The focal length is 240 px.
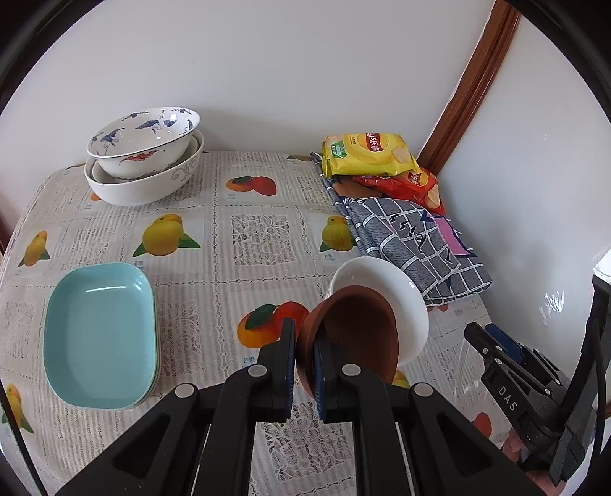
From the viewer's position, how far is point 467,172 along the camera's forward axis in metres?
0.477

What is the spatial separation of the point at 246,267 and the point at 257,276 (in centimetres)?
1.8

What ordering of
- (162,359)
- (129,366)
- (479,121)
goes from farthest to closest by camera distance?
1. (479,121)
2. (162,359)
3. (129,366)

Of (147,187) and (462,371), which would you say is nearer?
(147,187)

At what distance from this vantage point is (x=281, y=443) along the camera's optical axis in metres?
0.173

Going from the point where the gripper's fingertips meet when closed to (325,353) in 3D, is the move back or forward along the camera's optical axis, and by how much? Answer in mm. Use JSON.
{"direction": "back", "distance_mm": 45}

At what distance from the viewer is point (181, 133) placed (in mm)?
301

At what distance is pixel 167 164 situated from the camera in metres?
0.257

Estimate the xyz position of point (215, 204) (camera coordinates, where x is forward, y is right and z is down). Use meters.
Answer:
(0.315, -0.124, -0.088)

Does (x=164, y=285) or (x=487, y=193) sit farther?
(x=487, y=193)

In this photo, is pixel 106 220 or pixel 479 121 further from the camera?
pixel 479 121

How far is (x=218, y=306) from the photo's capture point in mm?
237

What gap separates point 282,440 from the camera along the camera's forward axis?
17.5 cm

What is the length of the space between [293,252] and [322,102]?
1.089 feet

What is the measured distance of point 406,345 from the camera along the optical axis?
22.6 cm

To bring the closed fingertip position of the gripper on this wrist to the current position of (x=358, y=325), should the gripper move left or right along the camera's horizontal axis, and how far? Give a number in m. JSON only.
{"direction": "right", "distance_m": 0.034}

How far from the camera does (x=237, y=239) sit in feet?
0.962

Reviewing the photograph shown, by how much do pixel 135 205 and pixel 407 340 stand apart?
1.250ft

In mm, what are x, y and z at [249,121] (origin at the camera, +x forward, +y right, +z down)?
(389, -103, -281)

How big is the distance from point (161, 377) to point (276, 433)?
0.121 meters

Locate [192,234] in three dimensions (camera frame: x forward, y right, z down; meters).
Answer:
(0.275, -0.139, -0.040)

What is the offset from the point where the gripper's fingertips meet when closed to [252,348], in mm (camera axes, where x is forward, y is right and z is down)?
(92, -49, 49)

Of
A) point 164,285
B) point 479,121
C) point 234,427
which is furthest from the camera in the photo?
point 479,121

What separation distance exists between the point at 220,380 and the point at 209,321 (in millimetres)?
62

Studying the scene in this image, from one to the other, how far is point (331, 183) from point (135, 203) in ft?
1.085

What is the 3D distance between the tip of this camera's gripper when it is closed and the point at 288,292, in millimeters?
142

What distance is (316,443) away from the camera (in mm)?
180
